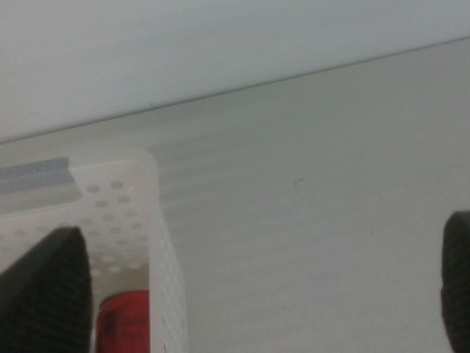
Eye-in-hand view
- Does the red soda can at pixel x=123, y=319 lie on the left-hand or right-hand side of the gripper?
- From the hand's current position, the red soda can at pixel x=123, y=319 is to the left.
